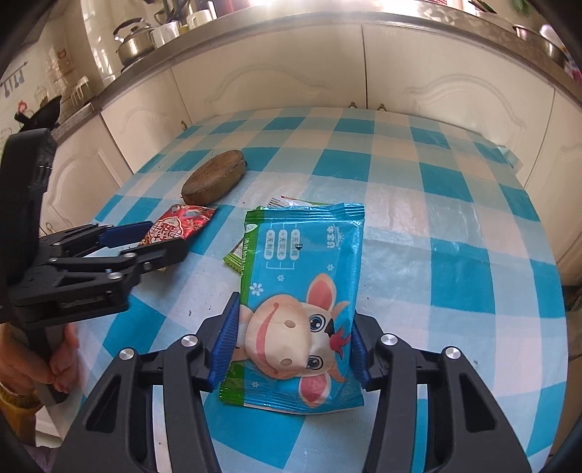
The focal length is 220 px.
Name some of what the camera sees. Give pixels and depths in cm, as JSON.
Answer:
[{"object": "blue wipes packet", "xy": [304, 291], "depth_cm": 11.1}]

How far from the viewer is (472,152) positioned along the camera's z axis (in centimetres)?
21.9

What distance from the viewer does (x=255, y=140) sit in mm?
293

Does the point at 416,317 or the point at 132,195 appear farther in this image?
the point at 132,195

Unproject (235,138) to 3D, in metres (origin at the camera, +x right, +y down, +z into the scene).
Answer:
(-0.086, -0.157, 0.311)

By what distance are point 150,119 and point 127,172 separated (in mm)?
320

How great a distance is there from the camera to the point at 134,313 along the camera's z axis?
14.2 cm

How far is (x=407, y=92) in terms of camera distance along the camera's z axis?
0.280 meters

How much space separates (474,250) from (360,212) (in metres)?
0.106

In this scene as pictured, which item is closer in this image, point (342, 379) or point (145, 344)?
point (342, 379)

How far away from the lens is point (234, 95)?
14.92 inches

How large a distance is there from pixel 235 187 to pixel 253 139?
0.116 m

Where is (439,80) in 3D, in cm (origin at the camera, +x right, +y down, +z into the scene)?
(24.3, -26.4, 23.6)

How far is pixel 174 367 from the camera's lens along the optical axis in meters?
0.058

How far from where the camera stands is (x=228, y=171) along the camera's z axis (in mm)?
211

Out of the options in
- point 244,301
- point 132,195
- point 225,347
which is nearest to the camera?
point 225,347

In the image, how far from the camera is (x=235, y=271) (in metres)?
0.156

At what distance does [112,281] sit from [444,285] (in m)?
0.195
